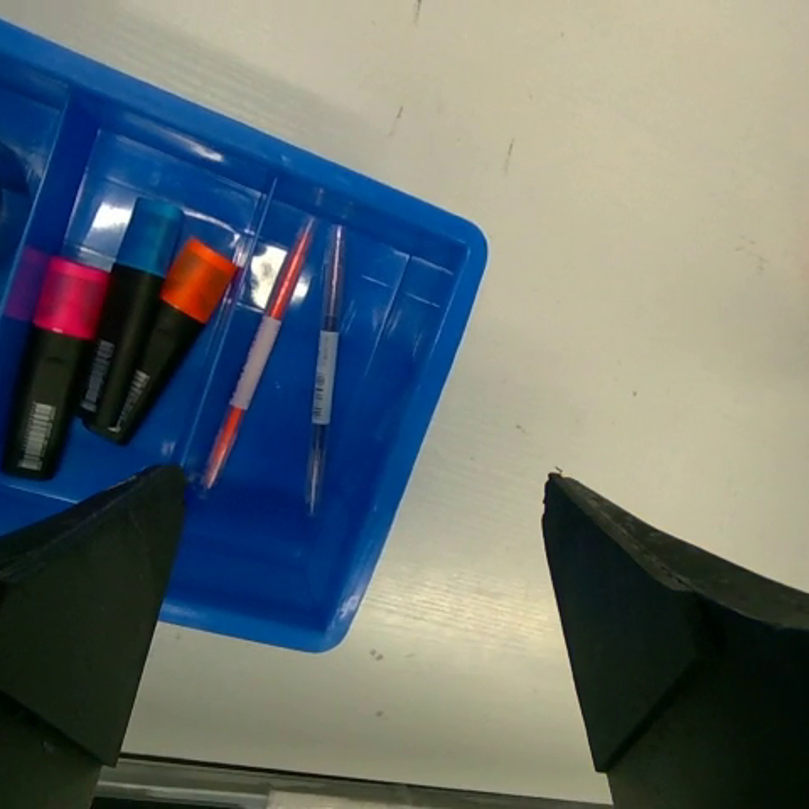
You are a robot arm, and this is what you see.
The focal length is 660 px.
A grasp on the blue cap at (147, 245) requires a jaw opening of about 2 centimetres.
Seen from the camera, the blue cap at (147, 245) lies at a depth of 30 centimetres.
The estimate for the length of the blue cap at (147, 245) is 3 centimetres.
